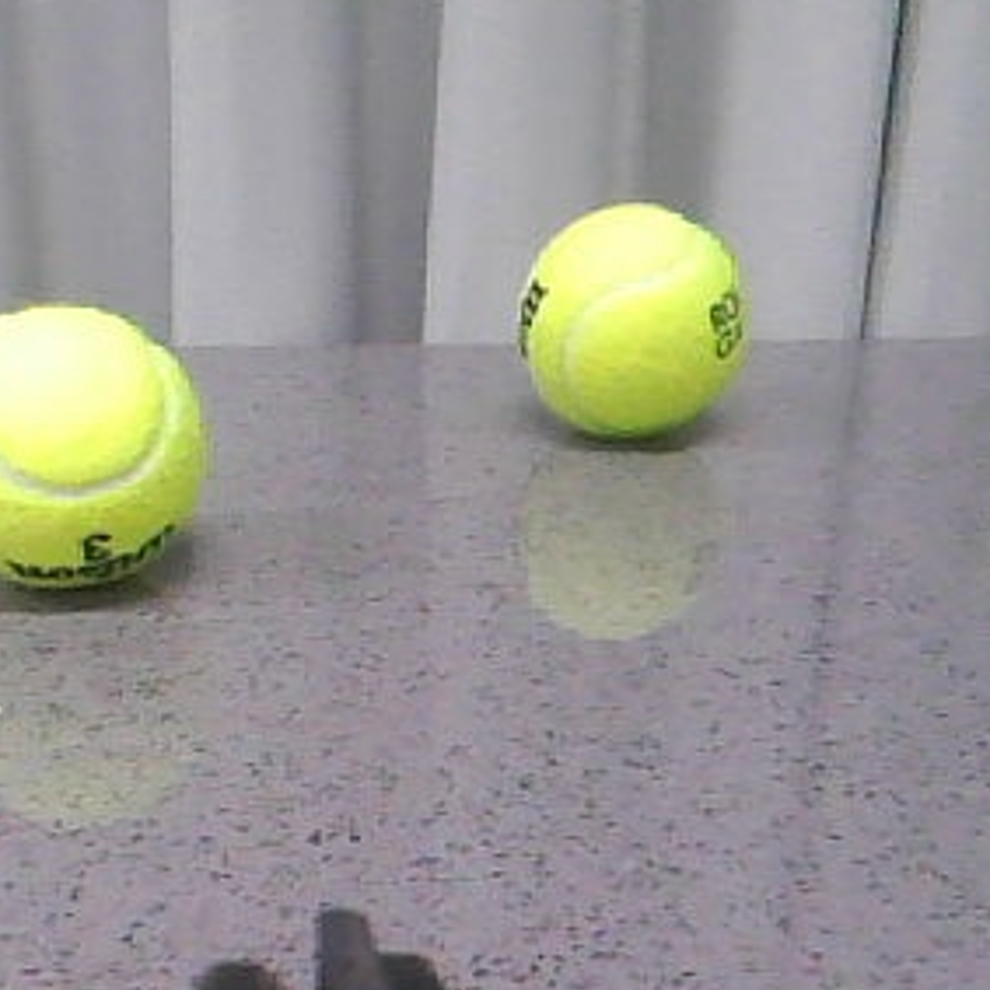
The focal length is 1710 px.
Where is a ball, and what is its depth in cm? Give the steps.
Pixel: (61, 425)
Edges: (62, 306), (62, 585)
Size in pixels = 585 - 306 = 279 px
Real size ≈ 6.5 cm
Distance = focal length * real size / size in pixels = 1710 * 6.5 / 279 = 39.8 cm
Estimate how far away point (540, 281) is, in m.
0.508
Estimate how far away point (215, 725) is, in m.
0.349
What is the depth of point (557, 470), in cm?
49.8
